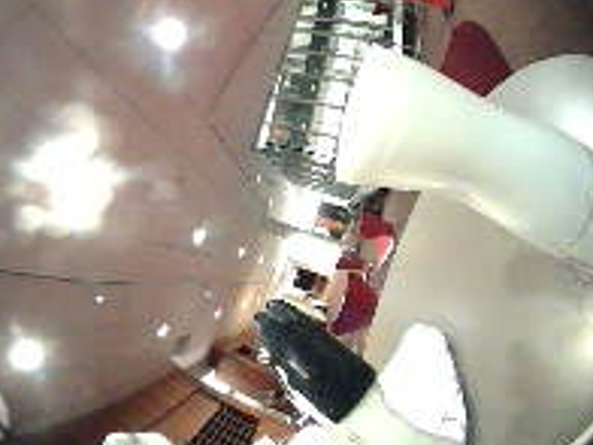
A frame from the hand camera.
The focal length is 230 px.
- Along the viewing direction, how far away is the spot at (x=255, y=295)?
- About 6.45 metres.
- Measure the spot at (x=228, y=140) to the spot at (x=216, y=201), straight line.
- About 1.02 metres.
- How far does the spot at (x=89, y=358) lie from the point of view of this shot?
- About 1.85 metres.
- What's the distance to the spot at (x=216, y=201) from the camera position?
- About 3.65 metres.
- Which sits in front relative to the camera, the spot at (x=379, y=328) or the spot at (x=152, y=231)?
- The spot at (x=379, y=328).
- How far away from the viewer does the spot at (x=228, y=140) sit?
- About 3.51 metres.
